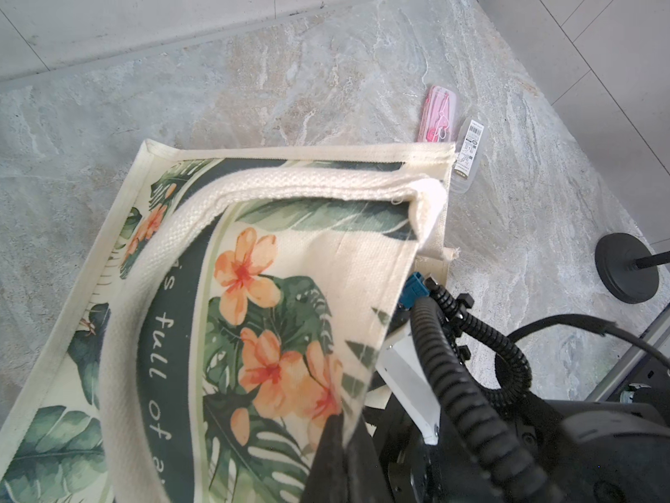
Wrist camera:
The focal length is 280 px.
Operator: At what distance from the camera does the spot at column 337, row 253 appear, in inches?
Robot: Maybe 4.7 inches.
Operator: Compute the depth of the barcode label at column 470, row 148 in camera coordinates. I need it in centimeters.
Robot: Somewhere near 45.7 centimeters.
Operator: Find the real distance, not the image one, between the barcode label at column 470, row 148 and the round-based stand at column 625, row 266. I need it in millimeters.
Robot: 316 millimeters
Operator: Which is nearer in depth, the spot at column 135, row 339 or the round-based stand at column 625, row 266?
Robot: The spot at column 135, row 339 is closest.
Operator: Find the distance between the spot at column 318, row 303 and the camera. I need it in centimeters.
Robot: About 11.7 centimeters.
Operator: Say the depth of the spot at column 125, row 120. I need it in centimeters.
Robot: It's roughly 36.4 centimeters from the lens.
